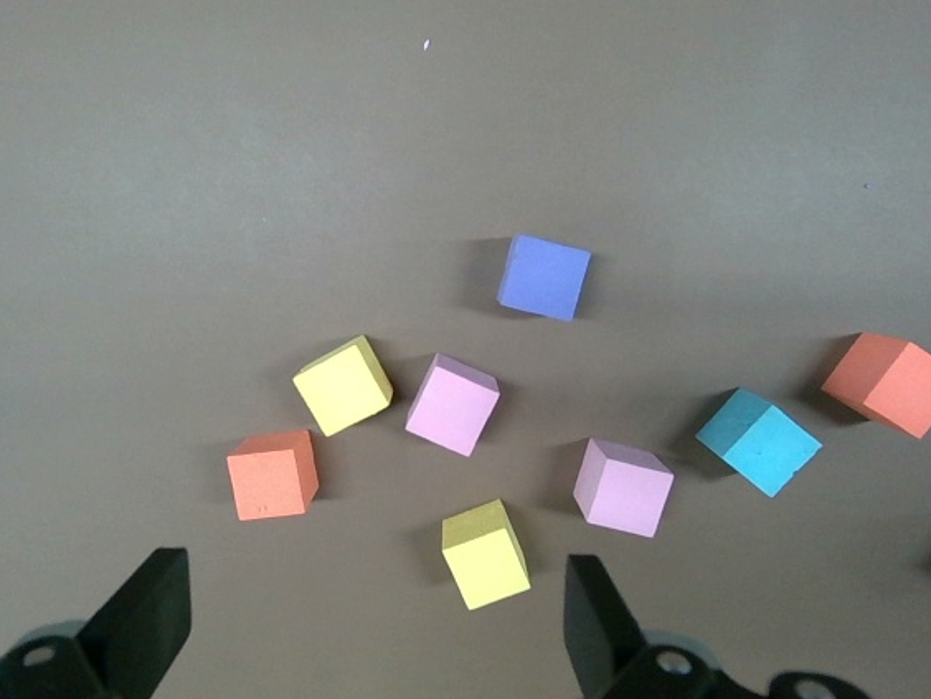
Is the pink block at (458, 395) within 270mm of the gripper fingertips along a straight line?
=> nope
Getting the pink block at (458, 395) to the orange-red block at (271, 466) means moving it which way on screen, right or left?
=> left
As seen in the frame, on which horizontal side of the purple block at (623, 483) are the fingertips?
=> left
